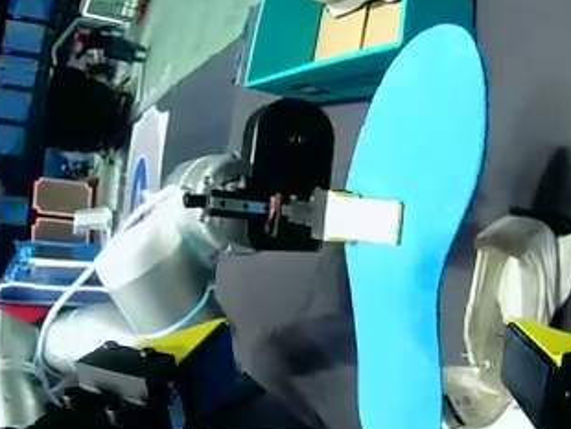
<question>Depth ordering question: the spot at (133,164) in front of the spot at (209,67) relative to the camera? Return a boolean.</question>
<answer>False</answer>
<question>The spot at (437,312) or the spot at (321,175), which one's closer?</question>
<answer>spot at (437,312)</answer>
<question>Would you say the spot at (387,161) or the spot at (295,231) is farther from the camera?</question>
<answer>spot at (295,231)</answer>
